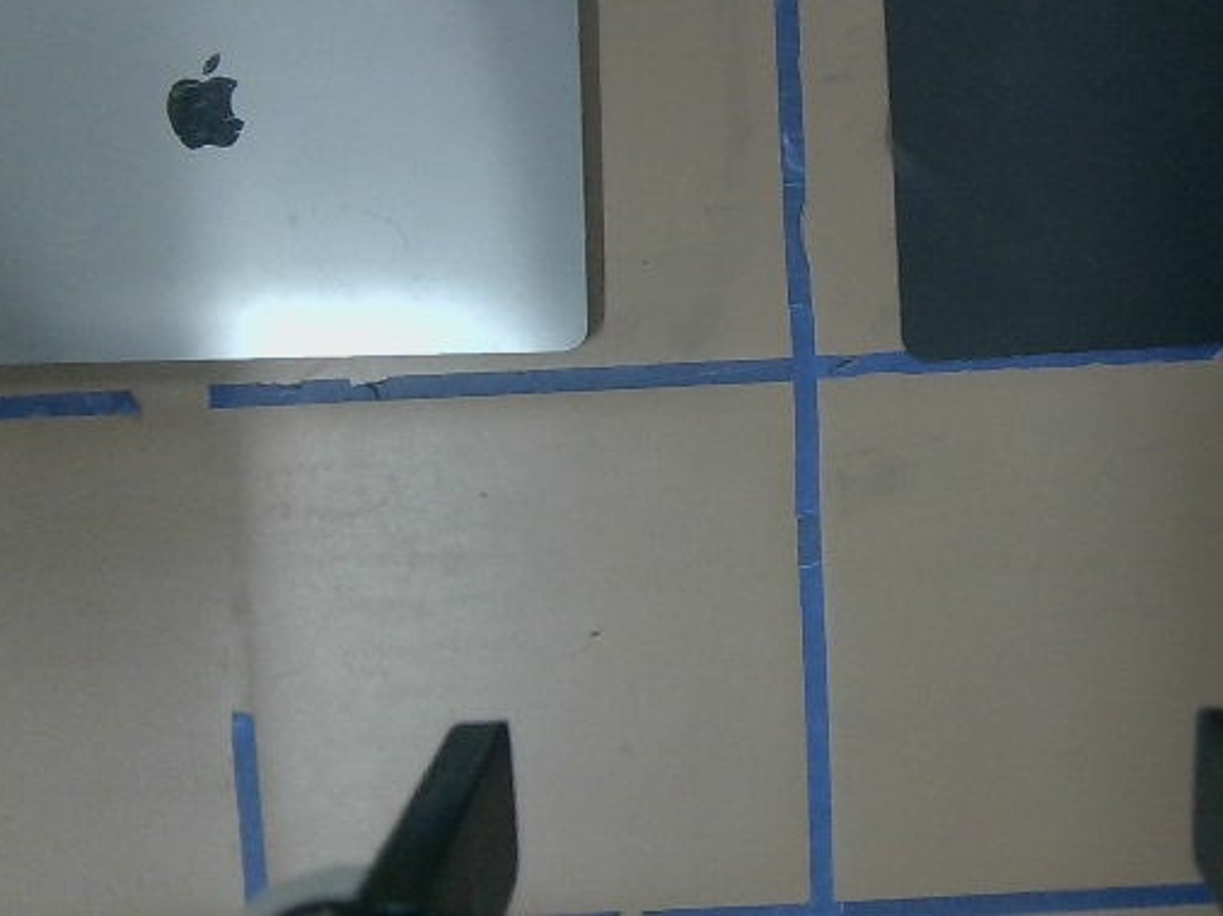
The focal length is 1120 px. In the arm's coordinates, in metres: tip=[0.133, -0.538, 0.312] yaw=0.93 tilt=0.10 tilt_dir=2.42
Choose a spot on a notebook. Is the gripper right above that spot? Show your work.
Notebook: pixel (283, 51)
Spot straight below the gripper: (789, 467)
Error right in the picture ≈ -0.203 m
Error up in the picture ≈ 0.175 m
Picture right, in the arm's axes = (cos(yaw), sin(yaw)) = (cos(0.93), sin(0.93)) = (0.598, 0.802)
Picture up, in the arm's axes = (-sin(yaw), cos(yaw)) = (-0.802, 0.598)
Move = error right * picture right + error up * picture up = -0.203 * (0.598, 0.802) + 0.175 * (-0.802, 0.598) = (-0.262, -0.058) m
Target = tip + move = (0.133, -0.538) + (-0.262, -0.058) = (-0.129, -0.596) m
Distance to move = sqrt((-0.262)^2 + (-0.058)^2) = 0.268 m
Lined up (within 0.02 m)? 0.268 >= 0.02, so no
